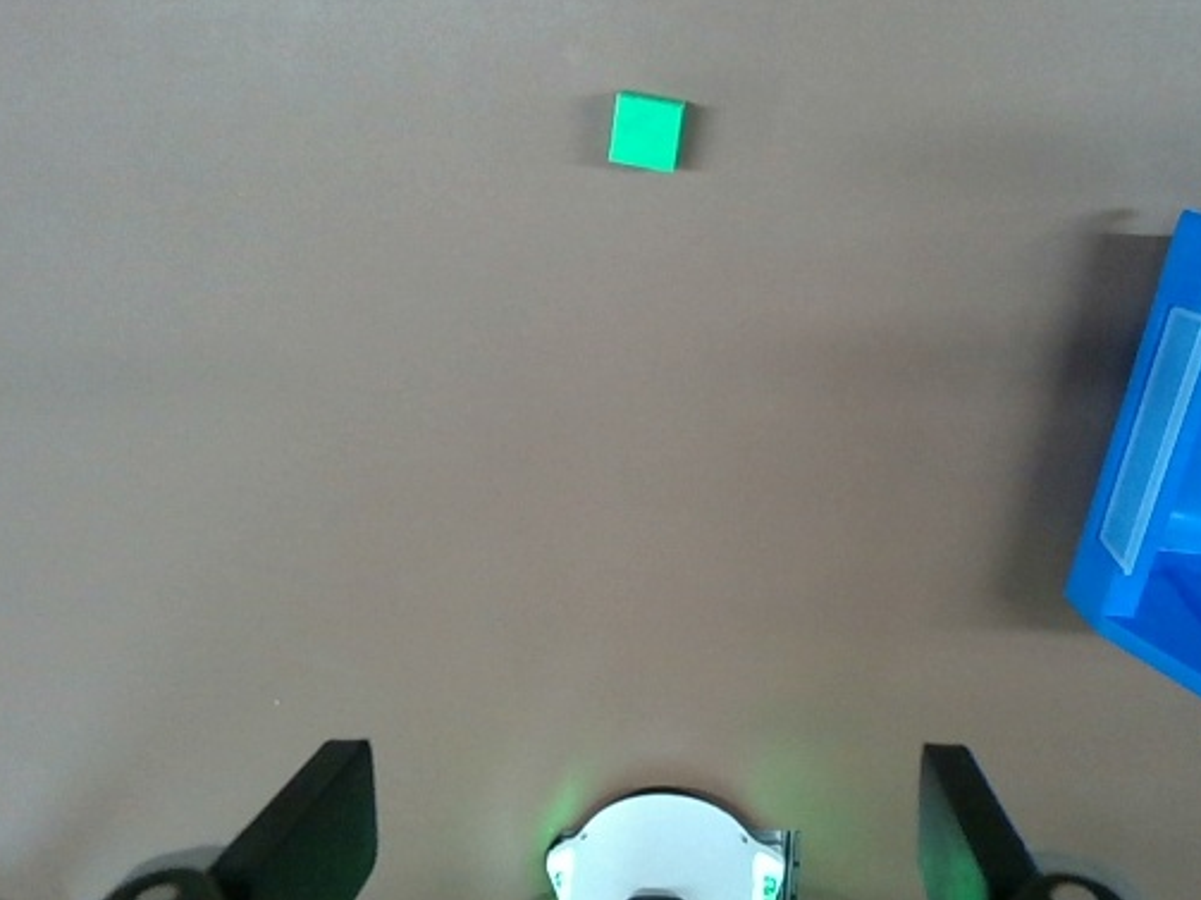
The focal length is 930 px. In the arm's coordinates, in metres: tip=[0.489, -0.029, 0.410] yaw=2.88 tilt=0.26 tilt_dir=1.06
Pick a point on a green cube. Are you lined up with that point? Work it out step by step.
Green cube: at (648, 122)
Spot straight below the gripper: (733, 325)
Gap right in the picture ≈ -0.040 m
Gap up in the picture ≈ 0.116 m
Picture right, in the arm's axes = (cos(yaw), sin(yaw)) = (cos(2.88), sin(2.88)) = (-0.966, 0.259)
Picture up, in the arm's axes = (-sin(yaw), cos(yaw)) = (-0.259, -0.966)
Move = gap right * picture right + gap up * picture up = -0.040 * (-0.966, 0.259) + 0.116 * (-0.259, -0.966) = (0.009, -0.122) m
Goal = tip + move = (0.489, -0.029) + (0.009, -0.122) = (0.498, -0.151) m
Distance to move = sqrt(0.009^2 + (-0.122)^2) = 0.122 m
Lined up (within 0.02 m)? 0.122 >= 0.02, so no
